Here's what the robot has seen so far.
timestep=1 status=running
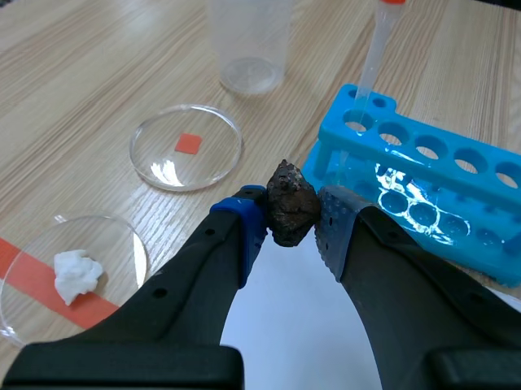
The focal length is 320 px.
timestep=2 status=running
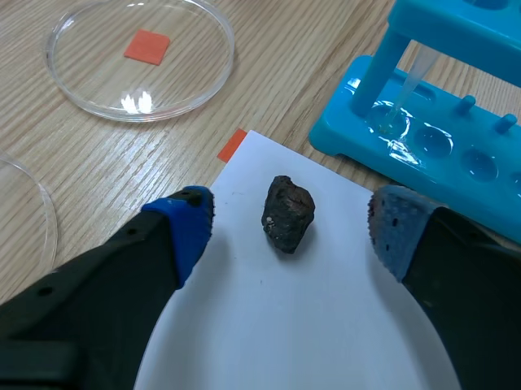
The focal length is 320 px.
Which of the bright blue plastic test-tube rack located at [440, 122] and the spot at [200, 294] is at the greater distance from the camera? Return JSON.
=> {"answer": "bright blue plastic test-tube rack located at [440, 122]"}
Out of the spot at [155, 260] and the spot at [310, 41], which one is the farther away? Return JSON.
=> {"answer": "spot at [310, 41]"}
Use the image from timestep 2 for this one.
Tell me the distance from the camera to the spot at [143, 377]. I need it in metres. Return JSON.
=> {"answer_m": 0.104}
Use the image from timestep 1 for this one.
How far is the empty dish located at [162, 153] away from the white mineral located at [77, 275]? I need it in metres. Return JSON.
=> {"answer_m": 0.112}
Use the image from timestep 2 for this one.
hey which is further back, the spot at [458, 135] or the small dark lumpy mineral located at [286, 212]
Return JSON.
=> {"answer": "spot at [458, 135]"}
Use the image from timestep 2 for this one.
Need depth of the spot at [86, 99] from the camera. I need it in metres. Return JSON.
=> {"answer_m": 0.147}
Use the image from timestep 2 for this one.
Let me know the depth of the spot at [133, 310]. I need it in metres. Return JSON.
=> {"answer_m": 0.083}
